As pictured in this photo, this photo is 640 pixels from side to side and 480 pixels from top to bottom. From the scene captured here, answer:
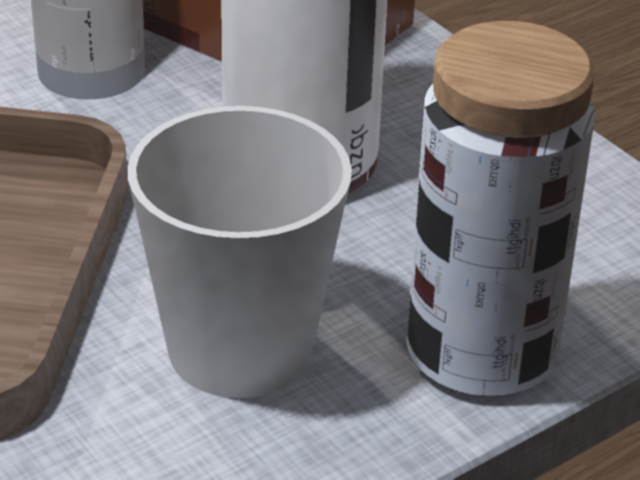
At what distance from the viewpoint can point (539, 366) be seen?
0.657m

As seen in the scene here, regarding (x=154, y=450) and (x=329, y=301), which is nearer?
(x=154, y=450)

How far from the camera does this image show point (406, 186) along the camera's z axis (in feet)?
2.528

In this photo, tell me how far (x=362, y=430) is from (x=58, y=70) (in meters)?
0.262

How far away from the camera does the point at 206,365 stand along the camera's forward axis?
65.0 centimetres

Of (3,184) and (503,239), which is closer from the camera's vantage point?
(503,239)

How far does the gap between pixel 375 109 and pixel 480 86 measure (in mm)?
162

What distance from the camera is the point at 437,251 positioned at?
0.627 m

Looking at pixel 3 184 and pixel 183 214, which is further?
pixel 3 184

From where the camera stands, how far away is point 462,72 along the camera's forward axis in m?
0.592

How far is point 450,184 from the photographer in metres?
0.606

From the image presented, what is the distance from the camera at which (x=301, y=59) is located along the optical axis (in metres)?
0.704

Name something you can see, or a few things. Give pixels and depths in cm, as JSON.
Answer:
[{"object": "jar", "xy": [499, 205], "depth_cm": 60.1}]

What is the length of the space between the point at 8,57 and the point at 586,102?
35.2 cm

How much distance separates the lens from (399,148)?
2.603 ft

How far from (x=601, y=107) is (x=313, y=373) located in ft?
5.683

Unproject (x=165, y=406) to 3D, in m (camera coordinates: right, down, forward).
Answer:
(-0.059, 0.063, 0.656)

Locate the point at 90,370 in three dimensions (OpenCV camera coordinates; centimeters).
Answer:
(-8.9, 5.1, 67.1)
